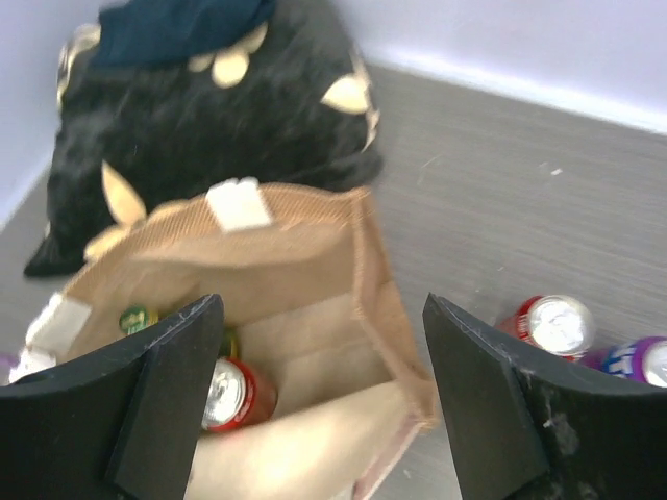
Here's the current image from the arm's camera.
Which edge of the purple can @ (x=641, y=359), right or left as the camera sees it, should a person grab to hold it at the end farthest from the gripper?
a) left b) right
b
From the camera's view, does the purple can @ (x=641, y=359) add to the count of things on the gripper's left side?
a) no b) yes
a
